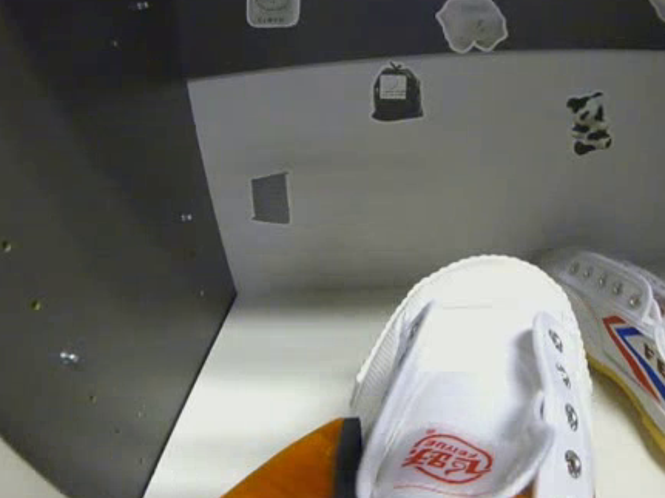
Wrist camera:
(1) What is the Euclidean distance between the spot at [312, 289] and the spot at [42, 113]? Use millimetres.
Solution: 274 millimetres.
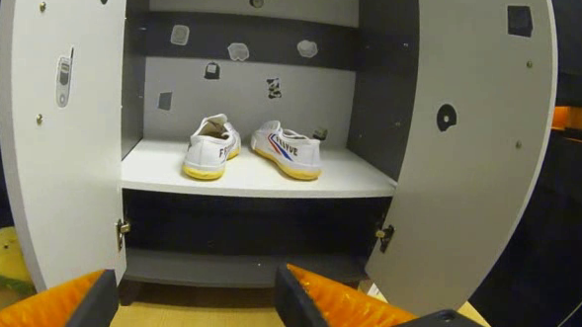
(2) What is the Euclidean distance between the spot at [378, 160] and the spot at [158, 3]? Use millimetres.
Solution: 595 millimetres.
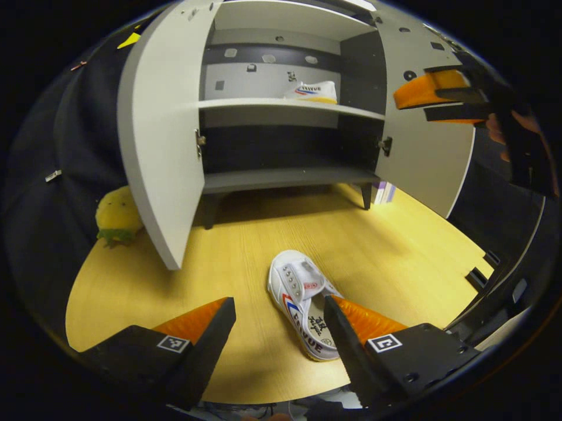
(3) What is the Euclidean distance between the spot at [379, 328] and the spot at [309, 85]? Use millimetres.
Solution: 527 millimetres.
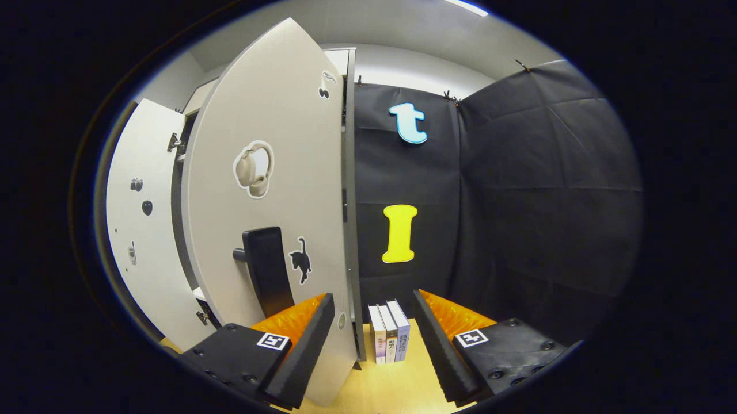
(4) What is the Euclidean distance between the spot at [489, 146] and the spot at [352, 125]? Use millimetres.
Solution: 734 millimetres.
